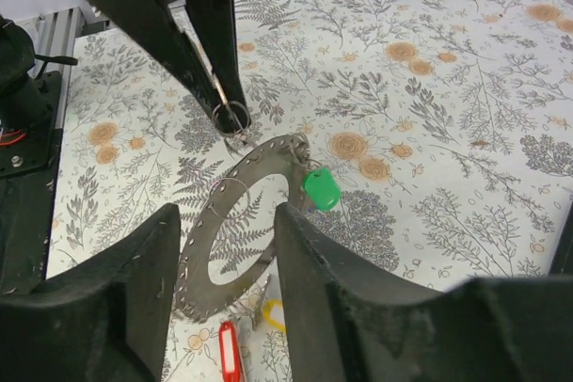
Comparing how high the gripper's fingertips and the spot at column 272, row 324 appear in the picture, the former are higher.
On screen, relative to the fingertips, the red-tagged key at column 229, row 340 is lower.
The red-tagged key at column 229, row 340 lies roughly 20.8 centimeters from the fingertips.
